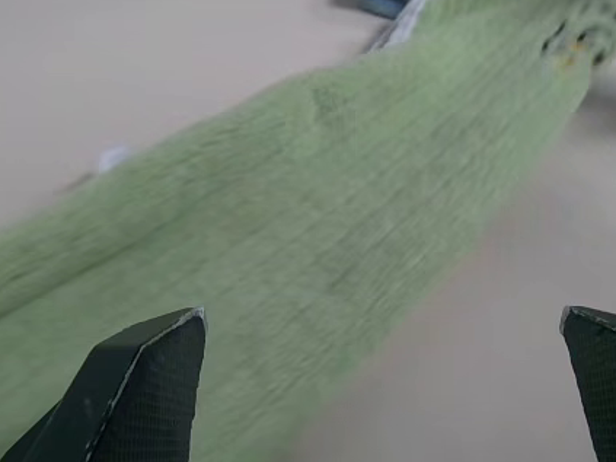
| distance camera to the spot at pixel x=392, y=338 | 15.9 centimeters |
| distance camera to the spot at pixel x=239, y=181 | 18.9 centimeters |
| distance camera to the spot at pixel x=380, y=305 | 16.8 centimeters |
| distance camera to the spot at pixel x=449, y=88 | 23.8 centimeters |
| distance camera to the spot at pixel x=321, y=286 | 16.8 centimeters |
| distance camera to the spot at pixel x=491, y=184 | 21.5 centimeters |
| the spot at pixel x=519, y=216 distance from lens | 20.9 centimeters |
